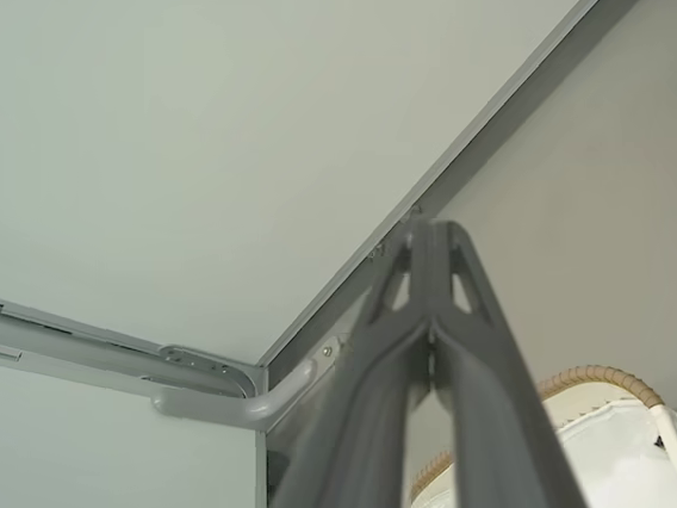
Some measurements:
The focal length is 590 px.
From where the camera sits, does pixel (507, 131) lie nearer than pixel (595, 172)? Yes or no?
Answer: No.
From where the camera sits, does pixel (597, 88) lie nearer than pixel (178, 403)? Yes or no?
Answer: Yes.
From where the camera sits, does pixel (600, 8) lie nearer than pixel (446, 181)? Yes or no?
Answer: Yes.
Checking: how far is pixel (137, 234) from my camera right now?
Answer: It's roughly 33.1 inches from the lens.
Length of the straight line joining pixel (178, 403) and pixel (137, 234)?
Answer: Approximately 9.9 inches.
Measure how far pixel (595, 172) and pixel (507, 131) are from each other.
Answer: I get 7.6 inches.
